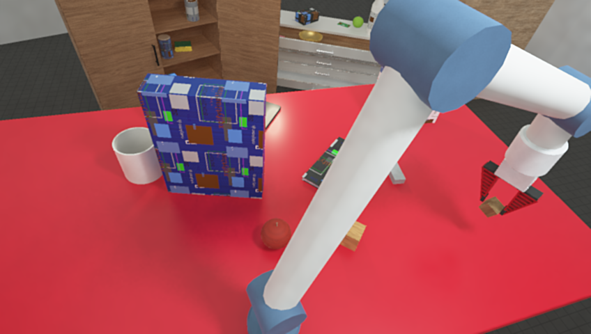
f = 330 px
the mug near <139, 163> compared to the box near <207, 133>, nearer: the box
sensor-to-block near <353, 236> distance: 26 inches
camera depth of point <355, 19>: 90 inches
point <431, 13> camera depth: 9 inches
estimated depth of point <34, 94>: 88 inches
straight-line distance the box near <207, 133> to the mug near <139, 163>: 8 inches
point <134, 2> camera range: 62 inches
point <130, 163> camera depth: 28 inches
